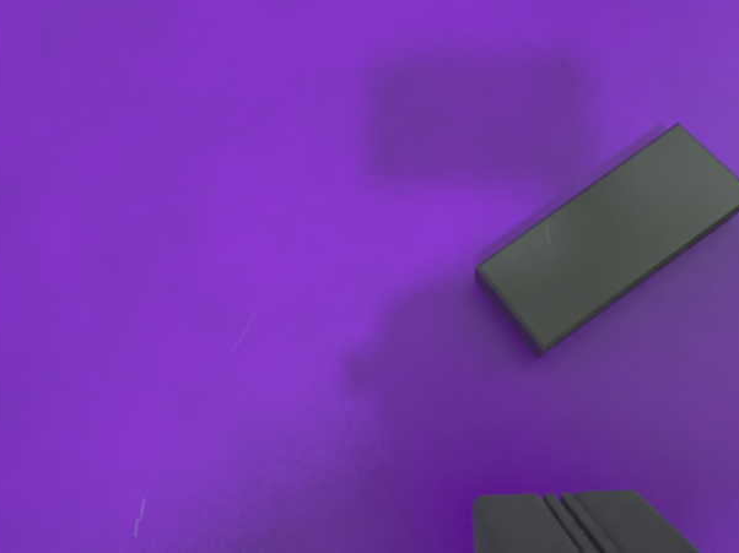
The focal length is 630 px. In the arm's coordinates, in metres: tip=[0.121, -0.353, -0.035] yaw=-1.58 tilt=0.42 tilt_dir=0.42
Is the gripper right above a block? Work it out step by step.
Block: pixel (610, 238)
Where the gripper would land: (527, 502)
Offset right in the image ≈ 0.029 m
Offset up in the image ≈ 0.068 m
Image right, in the arm's axes = (cos(yaw), sin(yaw)) = (cos(-1.58), sin(-1.58)) = (-0.009, -1.000)
Image up, in the arm's axes = (-sin(yaw), cos(yaw)) = (1.000, -0.009)
Move = offset right · image right + offset up · image up = 0.029 · (-0.009, -1.000) + 0.068 · (1.000, -0.009) = (0.068, -0.030) m
Goal = tip + move = (0.121, -0.353) + (0.068, -0.030) = (0.189, -0.383) m
Length of the move = √(0.068² + (-0.030)²) = 0.074 m
Lined up (within 0.02 m)? 0.074 ≥ 0.02, so no
